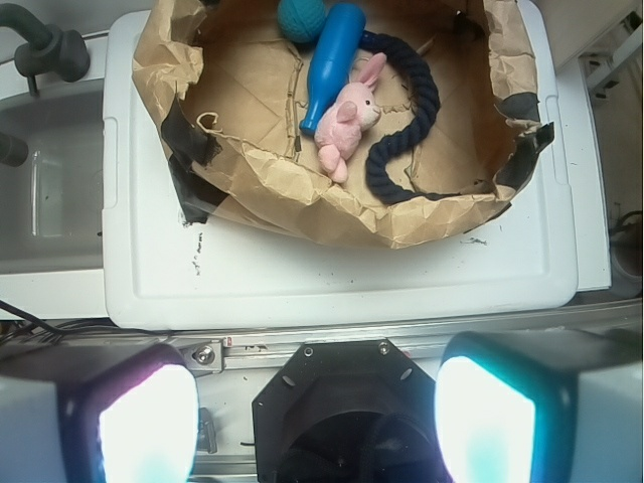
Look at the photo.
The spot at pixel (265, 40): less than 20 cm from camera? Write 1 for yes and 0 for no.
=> 0
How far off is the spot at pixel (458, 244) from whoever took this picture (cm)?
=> About 27.7 cm.
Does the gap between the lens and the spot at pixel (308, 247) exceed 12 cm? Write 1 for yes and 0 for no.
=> 1
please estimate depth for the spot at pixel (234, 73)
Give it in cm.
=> Its depth is about 28.6 cm.
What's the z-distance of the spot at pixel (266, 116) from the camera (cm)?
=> Around 28.3 cm.
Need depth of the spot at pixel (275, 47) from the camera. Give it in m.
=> Maybe 0.287 m.
